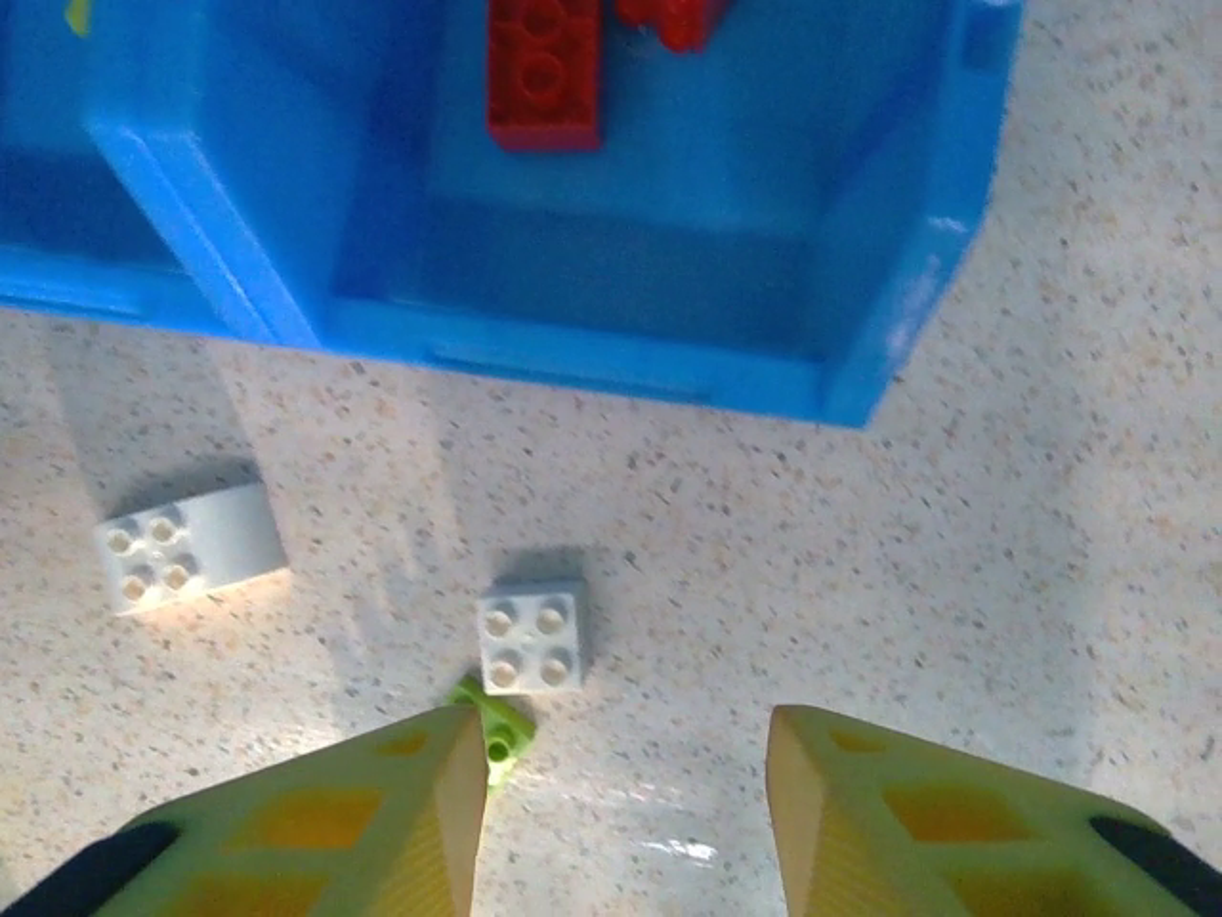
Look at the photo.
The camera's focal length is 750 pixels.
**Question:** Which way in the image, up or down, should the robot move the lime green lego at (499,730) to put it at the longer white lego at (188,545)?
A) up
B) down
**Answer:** A

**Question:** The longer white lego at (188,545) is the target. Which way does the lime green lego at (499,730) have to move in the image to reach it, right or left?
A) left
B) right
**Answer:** A

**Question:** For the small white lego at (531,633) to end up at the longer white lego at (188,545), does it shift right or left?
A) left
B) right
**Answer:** A

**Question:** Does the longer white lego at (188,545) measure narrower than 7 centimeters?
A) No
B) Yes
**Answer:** B

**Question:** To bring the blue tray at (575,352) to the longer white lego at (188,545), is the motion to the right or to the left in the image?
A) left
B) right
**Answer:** A

